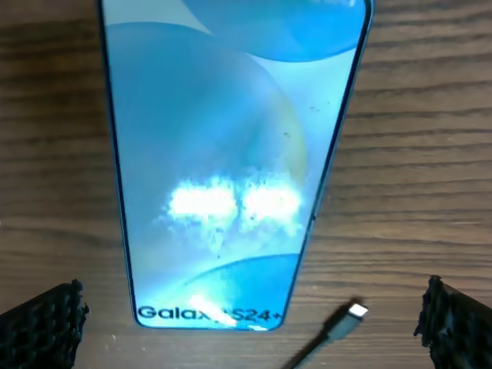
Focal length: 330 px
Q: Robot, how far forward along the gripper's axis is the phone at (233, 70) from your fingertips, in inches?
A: 1.2 inches
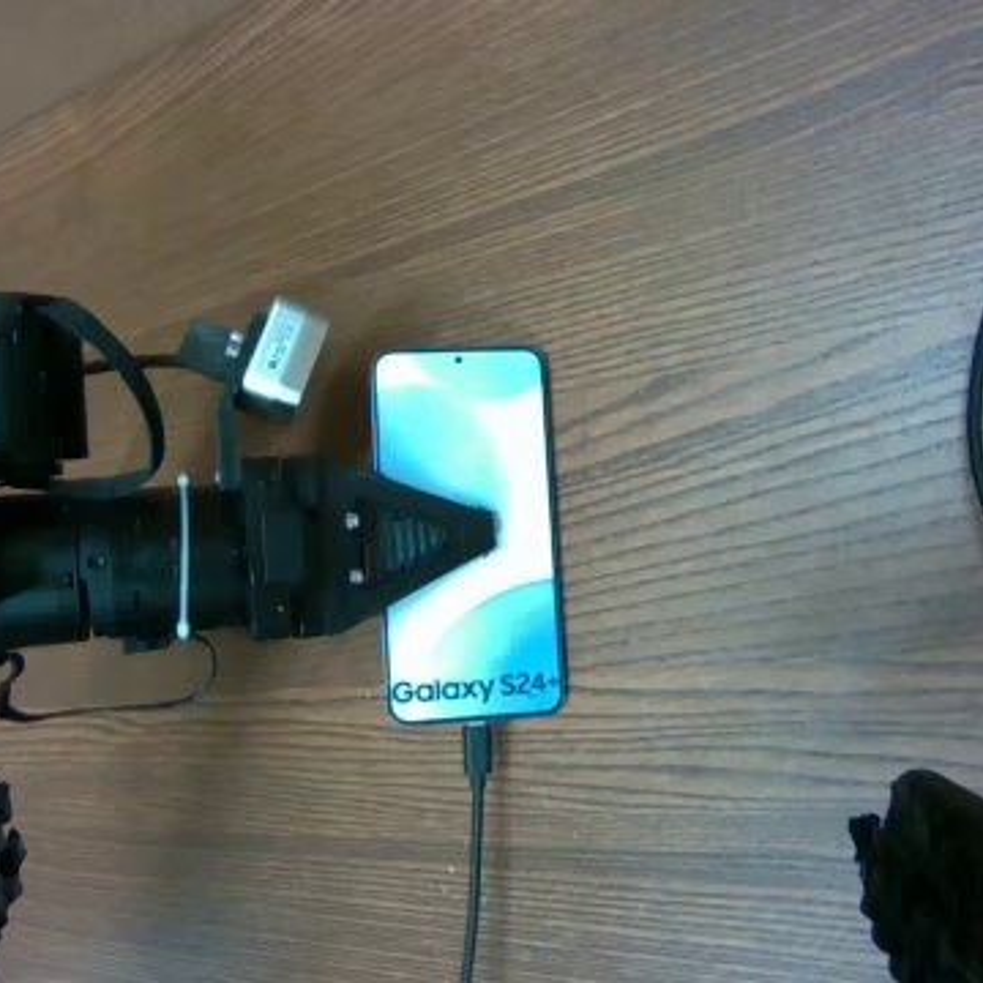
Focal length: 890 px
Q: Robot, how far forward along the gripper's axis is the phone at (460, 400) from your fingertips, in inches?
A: 11.9 inches
